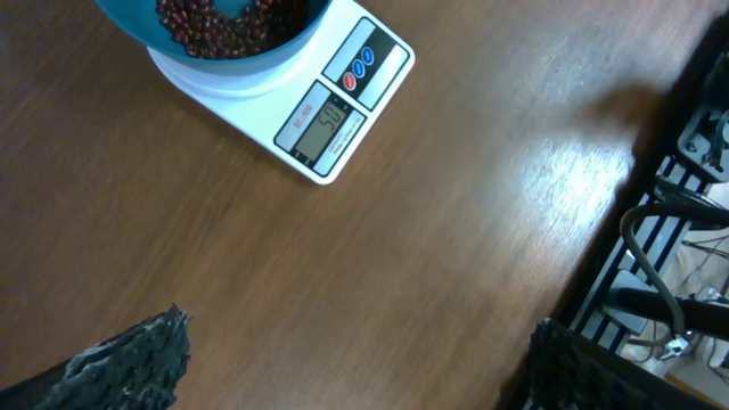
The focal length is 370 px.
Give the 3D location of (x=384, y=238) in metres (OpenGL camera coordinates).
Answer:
(0.018, -0.031, -0.345)

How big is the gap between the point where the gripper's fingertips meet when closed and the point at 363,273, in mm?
247

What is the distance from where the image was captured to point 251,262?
32.7 cm

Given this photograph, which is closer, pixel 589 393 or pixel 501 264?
pixel 589 393

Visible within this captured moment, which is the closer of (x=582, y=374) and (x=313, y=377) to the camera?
(x=582, y=374)

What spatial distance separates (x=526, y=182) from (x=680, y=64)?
0.23 metres

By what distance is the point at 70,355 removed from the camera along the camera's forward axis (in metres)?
0.30

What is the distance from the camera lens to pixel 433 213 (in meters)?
0.35

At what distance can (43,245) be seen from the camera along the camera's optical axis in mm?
306

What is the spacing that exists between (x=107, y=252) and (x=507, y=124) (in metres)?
0.39

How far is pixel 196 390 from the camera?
0.32 meters

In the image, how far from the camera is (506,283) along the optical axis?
360mm

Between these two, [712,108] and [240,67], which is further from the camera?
[712,108]

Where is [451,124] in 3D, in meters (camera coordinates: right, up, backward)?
(0.084, 0.079, -0.359)

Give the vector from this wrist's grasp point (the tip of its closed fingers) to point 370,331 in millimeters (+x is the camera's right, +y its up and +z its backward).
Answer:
(6, -82, -244)

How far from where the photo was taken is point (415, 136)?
0.35 m

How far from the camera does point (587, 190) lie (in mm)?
377

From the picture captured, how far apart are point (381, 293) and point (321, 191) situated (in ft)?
0.35

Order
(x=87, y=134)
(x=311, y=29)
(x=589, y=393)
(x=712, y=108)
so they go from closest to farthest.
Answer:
1. (x=589, y=393)
2. (x=311, y=29)
3. (x=87, y=134)
4. (x=712, y=108)

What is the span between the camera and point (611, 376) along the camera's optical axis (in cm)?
6.8

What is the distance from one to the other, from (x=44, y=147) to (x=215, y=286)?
185 millimetres

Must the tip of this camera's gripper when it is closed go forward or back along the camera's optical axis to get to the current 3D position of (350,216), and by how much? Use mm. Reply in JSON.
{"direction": "forward", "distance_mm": 246}

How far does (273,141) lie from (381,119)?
103 mm

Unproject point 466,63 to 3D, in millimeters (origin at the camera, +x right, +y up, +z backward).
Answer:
(100, 141, -364)

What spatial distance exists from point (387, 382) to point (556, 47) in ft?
1.23

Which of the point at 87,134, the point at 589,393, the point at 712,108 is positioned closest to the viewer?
the point at 589,393

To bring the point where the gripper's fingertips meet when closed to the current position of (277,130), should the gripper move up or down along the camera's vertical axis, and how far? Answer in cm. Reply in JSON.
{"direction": "up", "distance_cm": 9.8}
